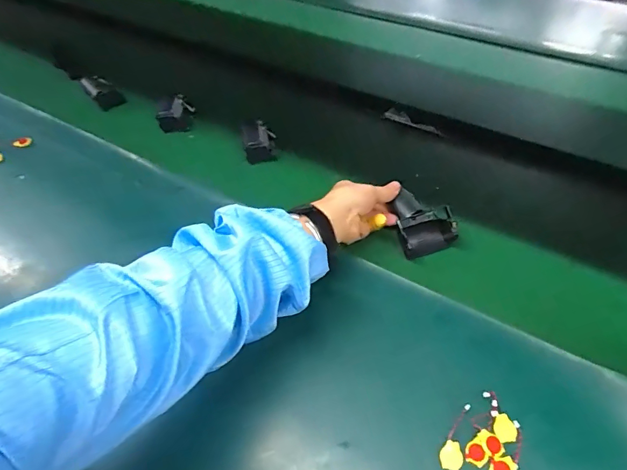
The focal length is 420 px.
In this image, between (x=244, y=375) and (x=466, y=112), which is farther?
(x=466, y=112)

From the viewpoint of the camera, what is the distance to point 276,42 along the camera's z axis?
38.89 inches

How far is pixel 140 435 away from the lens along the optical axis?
0.425m

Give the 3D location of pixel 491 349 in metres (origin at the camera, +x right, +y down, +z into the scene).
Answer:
(0.188, 0.120, 0.426)

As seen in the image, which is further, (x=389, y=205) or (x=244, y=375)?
(x=389, y=205)

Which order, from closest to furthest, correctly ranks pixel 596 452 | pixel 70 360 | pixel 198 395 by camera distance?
1. pixel 70 360
2. pixel 596 452
3. pixel 198 395

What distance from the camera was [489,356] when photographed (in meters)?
0.422

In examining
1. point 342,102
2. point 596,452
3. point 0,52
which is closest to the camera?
point 596,452

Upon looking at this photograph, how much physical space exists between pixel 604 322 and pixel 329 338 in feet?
1.077

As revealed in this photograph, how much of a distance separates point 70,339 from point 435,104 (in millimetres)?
816

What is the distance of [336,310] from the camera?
1.592 feet

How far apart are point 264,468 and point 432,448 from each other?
0.162 meters

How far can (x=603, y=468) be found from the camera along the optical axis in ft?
1.169

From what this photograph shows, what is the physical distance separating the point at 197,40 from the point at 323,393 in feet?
3.171

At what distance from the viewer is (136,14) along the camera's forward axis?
3.959 ft

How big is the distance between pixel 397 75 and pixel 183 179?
484mm

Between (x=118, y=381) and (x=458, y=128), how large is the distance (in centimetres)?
61.3

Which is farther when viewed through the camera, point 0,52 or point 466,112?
point 0,52

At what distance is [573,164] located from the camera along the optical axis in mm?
625

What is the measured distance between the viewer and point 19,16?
1.429m

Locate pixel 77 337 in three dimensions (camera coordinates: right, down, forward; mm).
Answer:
(-150, 66, 282)

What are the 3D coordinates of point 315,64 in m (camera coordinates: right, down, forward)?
(0.006, -0.364, 0.892)

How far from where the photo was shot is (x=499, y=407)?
0.394 m
